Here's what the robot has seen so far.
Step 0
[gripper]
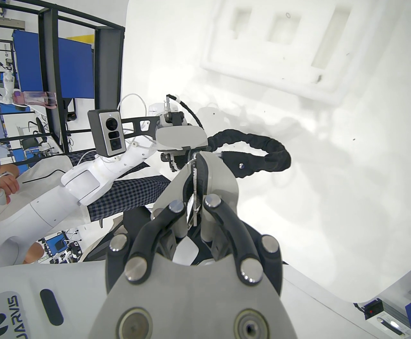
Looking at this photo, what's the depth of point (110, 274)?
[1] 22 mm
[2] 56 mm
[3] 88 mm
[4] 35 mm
[2] 56 mm
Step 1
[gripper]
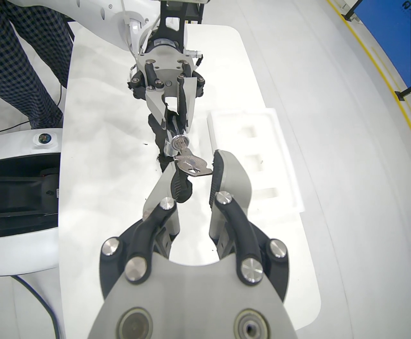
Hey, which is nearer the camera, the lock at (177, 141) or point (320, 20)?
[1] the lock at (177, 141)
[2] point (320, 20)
[1] the lock at (177, 141)
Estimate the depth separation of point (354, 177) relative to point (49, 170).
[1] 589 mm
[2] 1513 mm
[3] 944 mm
[1] 589 mm
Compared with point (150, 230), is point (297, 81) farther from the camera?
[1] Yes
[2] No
[1] Yes
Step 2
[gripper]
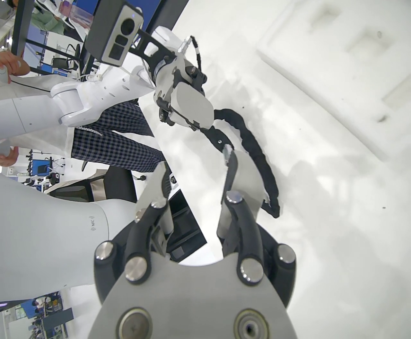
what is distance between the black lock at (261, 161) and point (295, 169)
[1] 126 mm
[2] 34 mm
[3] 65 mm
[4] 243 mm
[3] 65 mm
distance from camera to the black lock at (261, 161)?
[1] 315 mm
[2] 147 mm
[1] 315 mm
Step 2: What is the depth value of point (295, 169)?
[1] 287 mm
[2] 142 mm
[1] 287 mm
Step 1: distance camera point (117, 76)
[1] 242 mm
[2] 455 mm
[2] 455 mm
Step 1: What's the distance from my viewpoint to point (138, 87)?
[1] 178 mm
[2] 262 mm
[1] 178 mm
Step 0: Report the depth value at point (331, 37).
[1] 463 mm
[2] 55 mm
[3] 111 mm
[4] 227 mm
[4] 227 mm
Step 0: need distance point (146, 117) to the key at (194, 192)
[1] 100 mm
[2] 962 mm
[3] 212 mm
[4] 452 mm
[3] 212 mm
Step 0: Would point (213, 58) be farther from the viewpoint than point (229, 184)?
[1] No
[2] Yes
[2] Yes
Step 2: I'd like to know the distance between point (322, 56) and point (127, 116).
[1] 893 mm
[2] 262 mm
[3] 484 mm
[1] 893 mm
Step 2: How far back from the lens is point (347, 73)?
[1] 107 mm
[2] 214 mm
[2] 214 mm
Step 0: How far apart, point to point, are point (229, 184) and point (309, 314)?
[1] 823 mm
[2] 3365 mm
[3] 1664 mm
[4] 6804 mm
[3] 1664 mm
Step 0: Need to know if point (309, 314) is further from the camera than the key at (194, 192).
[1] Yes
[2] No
[1] Yes
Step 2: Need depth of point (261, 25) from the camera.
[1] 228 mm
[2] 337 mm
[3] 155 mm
[2] 337 mm
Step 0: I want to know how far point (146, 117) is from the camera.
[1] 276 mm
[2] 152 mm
[1] 276 mm
